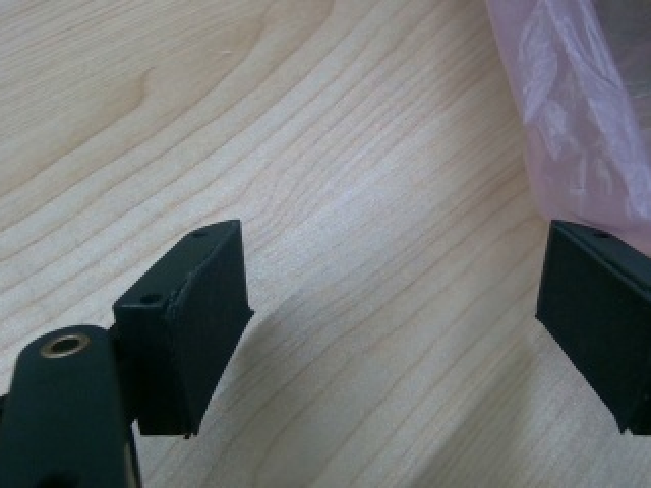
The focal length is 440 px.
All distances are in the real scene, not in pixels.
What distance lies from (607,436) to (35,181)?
165 mm

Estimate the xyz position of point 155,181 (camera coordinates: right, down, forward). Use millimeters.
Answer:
(-50, -18, 133)

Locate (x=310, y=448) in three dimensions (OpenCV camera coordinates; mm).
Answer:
(-3, 45, 96)

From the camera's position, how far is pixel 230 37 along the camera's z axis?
0.546 ft

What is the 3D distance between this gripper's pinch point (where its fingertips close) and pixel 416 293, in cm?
0.8

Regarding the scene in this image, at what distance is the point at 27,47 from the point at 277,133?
10.1cm

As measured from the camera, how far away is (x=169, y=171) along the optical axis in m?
0.135

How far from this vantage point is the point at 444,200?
12.8 centimetres

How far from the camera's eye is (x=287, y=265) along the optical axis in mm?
119

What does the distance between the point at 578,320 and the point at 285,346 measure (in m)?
0.065

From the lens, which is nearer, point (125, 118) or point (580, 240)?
point (580, 240)

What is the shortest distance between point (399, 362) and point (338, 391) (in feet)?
0.052

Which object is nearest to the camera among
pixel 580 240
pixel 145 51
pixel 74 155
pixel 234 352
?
pixel 580 240

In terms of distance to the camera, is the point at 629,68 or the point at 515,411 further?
the point at 629,68

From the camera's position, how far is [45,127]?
5.72 inches

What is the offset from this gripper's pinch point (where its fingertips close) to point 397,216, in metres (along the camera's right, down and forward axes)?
(0.002, -0.014, 0.014)

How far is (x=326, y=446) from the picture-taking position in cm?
9.6

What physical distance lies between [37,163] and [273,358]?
0.313ft

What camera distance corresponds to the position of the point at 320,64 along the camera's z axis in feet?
0.518

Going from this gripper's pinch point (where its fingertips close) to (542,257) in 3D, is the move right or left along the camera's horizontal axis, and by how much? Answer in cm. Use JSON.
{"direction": "right", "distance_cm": 4.1}

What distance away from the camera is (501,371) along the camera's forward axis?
0.103m

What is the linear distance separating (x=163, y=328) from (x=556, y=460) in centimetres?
8.6

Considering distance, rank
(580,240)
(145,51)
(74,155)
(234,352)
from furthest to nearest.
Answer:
(145,51), (74,155), (234,352), (580,240)

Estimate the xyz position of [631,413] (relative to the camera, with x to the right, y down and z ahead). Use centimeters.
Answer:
(4.8, 2.7, 6.5)

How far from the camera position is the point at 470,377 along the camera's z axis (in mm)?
102

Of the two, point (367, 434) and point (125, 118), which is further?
point (125, 118)

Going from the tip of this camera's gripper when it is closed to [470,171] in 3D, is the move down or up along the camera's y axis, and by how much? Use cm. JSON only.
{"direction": "up", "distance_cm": 2.9}
